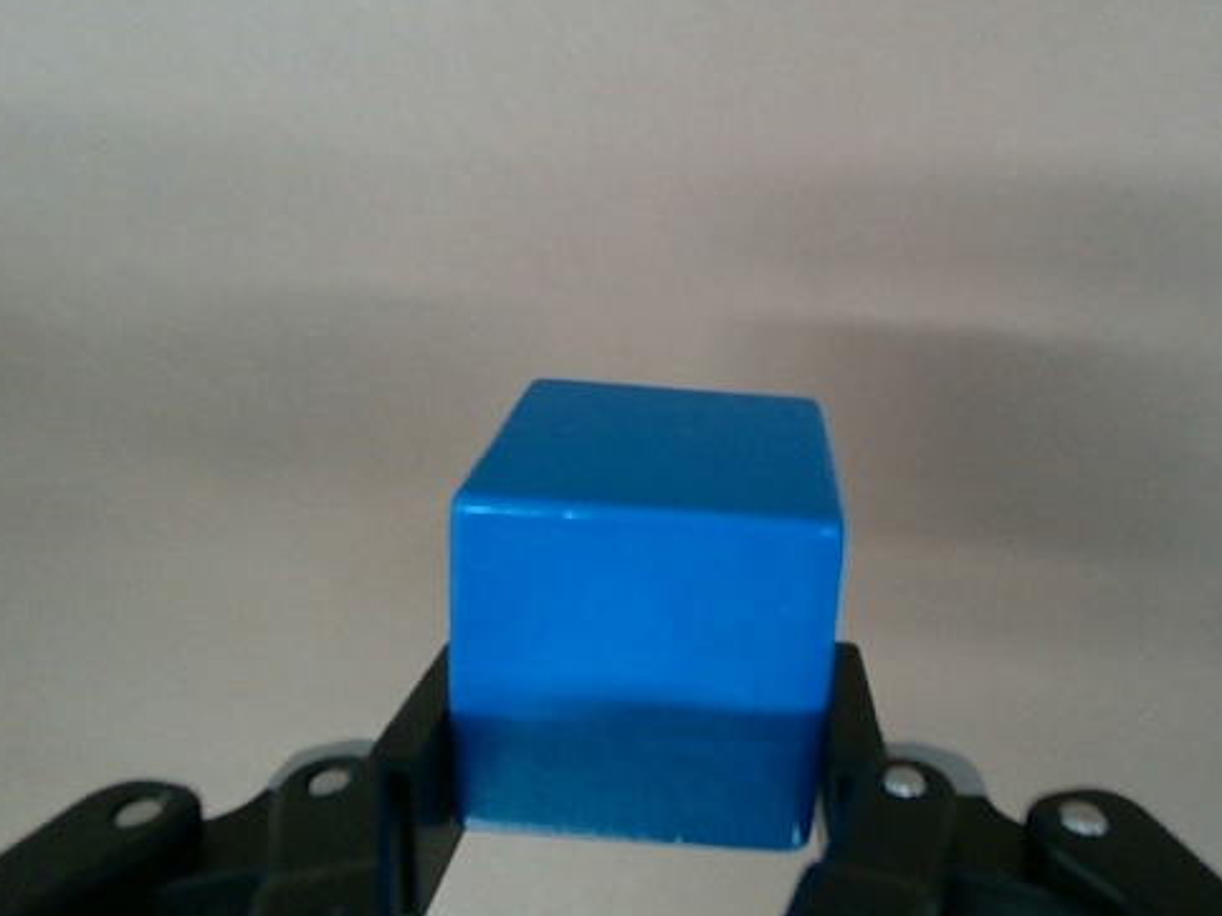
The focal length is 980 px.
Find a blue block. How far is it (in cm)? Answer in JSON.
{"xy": [643, 532], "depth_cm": 12.8}
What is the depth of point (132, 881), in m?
0.10
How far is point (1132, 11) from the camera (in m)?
0.28
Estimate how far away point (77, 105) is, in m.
0.31
